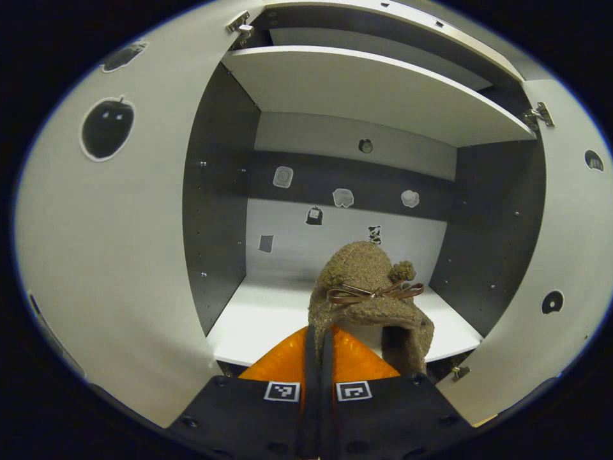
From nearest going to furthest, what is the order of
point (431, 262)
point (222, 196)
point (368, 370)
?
point (368, 370) < point (222, 196) < point (431, 262)

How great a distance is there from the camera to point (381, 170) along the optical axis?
1.314 feet

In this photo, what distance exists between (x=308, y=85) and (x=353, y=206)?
0.289 m

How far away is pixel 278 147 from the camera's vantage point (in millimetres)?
388

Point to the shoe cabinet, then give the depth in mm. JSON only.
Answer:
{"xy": [357, 84], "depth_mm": 213}

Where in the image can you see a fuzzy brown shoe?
[366, 301]

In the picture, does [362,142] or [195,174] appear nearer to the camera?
[195,174]

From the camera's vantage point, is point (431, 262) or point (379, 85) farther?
point (431, 262)

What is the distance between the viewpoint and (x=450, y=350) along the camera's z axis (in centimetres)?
22.1

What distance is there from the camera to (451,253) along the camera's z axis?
0.408 meters

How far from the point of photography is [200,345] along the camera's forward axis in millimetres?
196

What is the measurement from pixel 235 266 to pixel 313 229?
0.619ft

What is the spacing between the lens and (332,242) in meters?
0.455

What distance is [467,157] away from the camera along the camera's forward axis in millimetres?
340

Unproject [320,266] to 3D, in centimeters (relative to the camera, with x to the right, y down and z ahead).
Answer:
(3.4, 9.9, 47.4)

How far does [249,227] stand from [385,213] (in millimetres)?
307

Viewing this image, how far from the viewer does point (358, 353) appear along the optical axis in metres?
0.092

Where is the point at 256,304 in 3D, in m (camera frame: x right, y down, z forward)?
(-0.102, 0.168, 0.376)

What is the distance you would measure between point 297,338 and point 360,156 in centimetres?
39.5
